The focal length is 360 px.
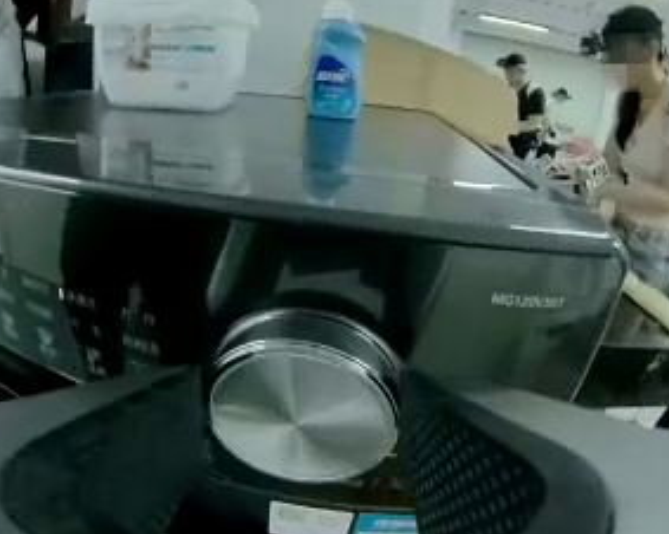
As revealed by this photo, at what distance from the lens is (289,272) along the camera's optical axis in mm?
116

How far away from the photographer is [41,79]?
0.927 meters

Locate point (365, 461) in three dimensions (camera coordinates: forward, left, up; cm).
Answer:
(11.2, -1.0, -6.3)

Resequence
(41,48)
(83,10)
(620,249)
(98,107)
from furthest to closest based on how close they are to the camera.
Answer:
1. (83,10)
2. (41,48)
3. (98,107)
4. (620,249)

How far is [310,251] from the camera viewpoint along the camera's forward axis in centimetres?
10.7

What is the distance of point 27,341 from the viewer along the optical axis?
13.5 cm

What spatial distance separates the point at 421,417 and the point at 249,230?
71 millimetres

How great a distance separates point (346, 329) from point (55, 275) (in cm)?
11.4

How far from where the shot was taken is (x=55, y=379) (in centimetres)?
14.1

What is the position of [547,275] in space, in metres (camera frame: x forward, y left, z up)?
(0.106, -0.067, -0.004)

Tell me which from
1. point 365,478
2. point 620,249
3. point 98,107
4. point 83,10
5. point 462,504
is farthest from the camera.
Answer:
point 83,10

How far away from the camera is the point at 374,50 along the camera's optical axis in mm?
816

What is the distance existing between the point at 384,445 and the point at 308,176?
0.095 metres

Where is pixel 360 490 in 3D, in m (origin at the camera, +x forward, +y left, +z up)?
(0.148, -0.012, -0.098)

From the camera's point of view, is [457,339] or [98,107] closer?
[457,339]

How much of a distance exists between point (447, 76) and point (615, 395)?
797mm

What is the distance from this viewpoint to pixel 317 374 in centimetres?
9.9

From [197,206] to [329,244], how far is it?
43mm

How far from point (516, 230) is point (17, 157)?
18.4 cm

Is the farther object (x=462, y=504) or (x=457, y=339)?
(x=457, y=339)

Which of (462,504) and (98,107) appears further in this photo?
(98,107)

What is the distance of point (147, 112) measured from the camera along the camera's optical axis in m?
0.270

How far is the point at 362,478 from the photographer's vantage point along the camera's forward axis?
14.4 cm
